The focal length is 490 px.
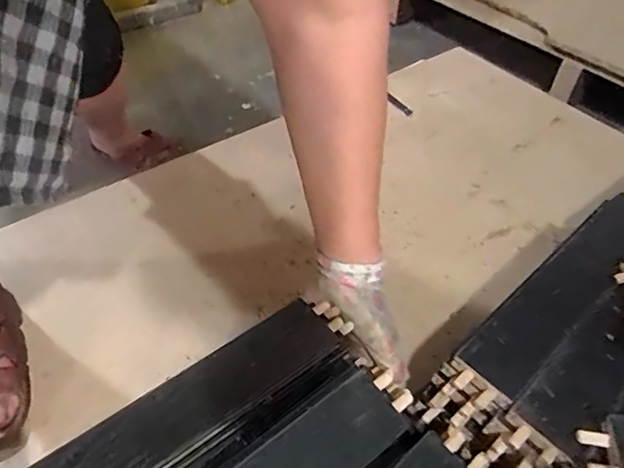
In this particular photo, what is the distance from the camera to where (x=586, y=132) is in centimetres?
79.4

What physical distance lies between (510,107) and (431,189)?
0.267 m

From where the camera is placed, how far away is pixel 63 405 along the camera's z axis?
0.490 m

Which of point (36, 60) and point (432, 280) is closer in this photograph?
point (36, 60)

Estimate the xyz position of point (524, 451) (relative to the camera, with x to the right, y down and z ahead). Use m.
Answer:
(0.148, 0.152, 0.349)

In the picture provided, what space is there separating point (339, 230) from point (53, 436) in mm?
346

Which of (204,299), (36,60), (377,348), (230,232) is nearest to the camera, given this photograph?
(36,60)

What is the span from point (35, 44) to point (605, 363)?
0.473 metres

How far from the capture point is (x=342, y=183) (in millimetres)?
367

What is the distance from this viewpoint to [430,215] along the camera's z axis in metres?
0.688

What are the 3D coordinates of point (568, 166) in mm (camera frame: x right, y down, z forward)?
(392, -103, 765)

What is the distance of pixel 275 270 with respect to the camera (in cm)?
61.6

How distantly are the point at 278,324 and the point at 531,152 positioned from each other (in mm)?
575

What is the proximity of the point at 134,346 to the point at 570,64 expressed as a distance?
3.099 feet

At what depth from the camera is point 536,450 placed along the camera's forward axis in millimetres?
345

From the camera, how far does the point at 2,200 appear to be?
33.5 cm

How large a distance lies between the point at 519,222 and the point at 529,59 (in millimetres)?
572

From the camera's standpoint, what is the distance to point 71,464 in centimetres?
31.5

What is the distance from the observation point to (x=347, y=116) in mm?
341

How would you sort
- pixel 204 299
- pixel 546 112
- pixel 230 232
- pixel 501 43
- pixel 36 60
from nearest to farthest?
pixel 36 60 < pixel 204 299 < pixel 230 232 < pixel 546 112 < pixel 501 43

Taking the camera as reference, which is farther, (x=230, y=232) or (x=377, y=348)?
(x=230, y=232)

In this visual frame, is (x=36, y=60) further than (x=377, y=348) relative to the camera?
No

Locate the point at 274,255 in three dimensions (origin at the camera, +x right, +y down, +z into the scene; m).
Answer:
(-0.049, 0.028, 0.632)
